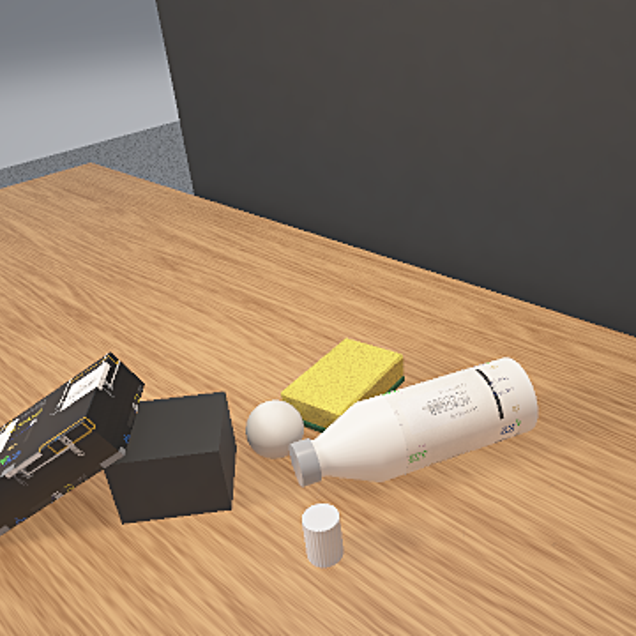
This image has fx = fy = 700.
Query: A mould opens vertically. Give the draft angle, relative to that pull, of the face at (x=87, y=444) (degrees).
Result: 0 degrees
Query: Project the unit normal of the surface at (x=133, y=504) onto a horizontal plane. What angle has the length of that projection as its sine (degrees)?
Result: 90 degrees
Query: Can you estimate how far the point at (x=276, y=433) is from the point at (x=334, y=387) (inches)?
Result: 2.8 inches
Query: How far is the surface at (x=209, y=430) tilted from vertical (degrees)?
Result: 90 degrees
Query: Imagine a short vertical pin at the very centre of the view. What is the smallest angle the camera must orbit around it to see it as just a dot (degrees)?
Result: 61 degrees
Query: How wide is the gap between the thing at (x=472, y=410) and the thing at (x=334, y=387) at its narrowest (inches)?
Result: 0.5 inches
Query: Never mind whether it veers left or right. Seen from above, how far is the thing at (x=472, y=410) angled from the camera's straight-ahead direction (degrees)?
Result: 74 degrees
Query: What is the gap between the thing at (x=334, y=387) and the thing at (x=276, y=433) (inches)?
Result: 0.4 inches
